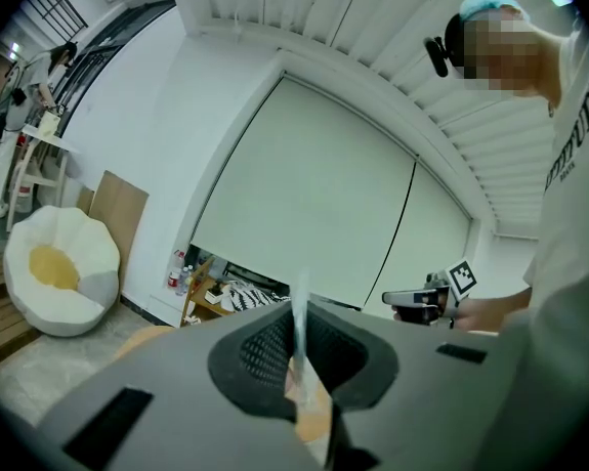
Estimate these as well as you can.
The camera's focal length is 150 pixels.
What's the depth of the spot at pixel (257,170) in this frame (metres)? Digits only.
1.20
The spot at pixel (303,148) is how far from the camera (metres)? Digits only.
1.24
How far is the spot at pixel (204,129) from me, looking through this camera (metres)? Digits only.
0.90
